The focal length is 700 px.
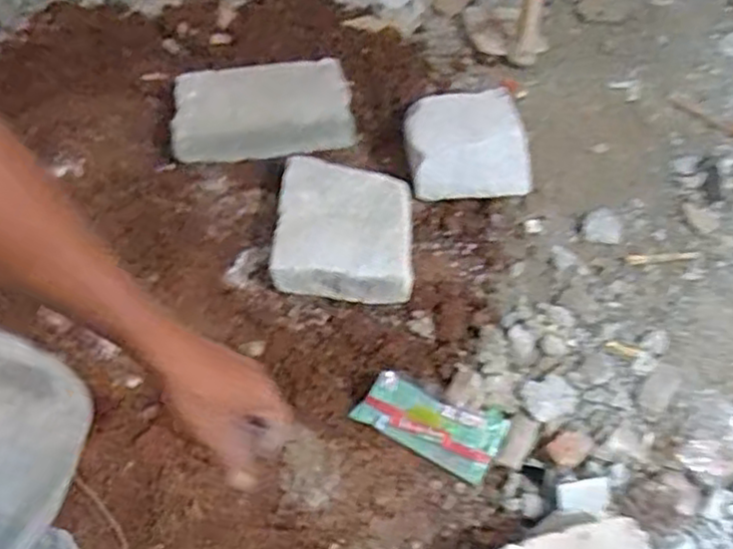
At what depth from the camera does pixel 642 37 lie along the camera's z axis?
153.0cm

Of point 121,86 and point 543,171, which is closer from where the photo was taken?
point 543,171

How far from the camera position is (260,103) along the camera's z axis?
1279mm

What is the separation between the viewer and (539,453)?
93.3cm

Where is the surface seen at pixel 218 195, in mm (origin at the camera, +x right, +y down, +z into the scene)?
(-246, -137, 1278)

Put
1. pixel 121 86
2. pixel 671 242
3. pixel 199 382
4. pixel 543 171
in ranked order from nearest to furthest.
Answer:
pixel 199 382
pixel 671 242
pixel 543 171
pixel 121 86

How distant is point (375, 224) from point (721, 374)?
0.578m

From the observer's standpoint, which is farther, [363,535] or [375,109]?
[375,109]

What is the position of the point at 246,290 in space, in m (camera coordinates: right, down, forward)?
(-0.180, 0.025, 1.156)

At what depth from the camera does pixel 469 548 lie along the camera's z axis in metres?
0.872

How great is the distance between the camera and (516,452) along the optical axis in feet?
3.051

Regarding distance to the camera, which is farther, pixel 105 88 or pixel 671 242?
pixel 105 88

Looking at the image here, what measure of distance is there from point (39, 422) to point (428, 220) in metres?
0.735

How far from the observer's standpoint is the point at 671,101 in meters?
1.360

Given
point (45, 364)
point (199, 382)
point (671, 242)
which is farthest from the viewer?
point (671, 242)

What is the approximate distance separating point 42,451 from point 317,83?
0.941 metres

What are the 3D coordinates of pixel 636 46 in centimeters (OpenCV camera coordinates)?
(62.1, -53.0, 152.6)

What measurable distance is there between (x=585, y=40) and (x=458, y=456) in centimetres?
102.7

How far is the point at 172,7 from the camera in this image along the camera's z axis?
5.317 feet

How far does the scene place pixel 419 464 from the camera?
0.954 meters

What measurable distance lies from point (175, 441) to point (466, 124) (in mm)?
670

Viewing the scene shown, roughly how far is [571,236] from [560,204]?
7.6cm

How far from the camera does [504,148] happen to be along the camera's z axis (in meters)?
1.169
